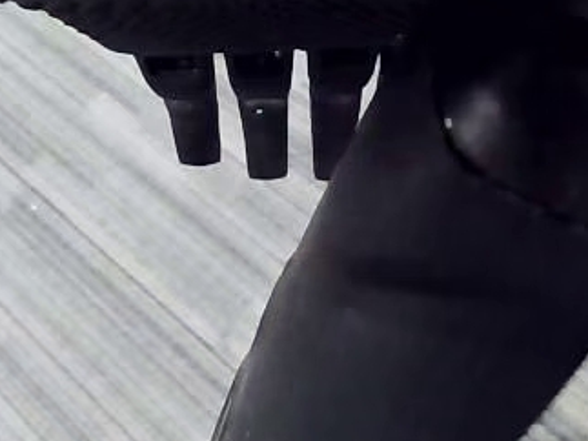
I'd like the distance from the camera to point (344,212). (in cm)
The depth of point (344,212) is 8.0 centimeters.
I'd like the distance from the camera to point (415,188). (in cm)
The depth of point (415,188) is 6.9 centimeters.
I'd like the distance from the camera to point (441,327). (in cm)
The depth of point (441,327) is 7.6 centimeters.
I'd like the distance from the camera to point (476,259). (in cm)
The depth of point (476,259) is 6.9 centimeters.
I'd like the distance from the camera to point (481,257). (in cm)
The depth of point (481,257) is 6.8 centimeters.
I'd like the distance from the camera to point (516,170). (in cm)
The depth of point (516,170) is 6.0 centimeters.
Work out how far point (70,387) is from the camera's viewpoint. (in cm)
Point (70,387) appears at a camera distance of 65.7 centimeters.
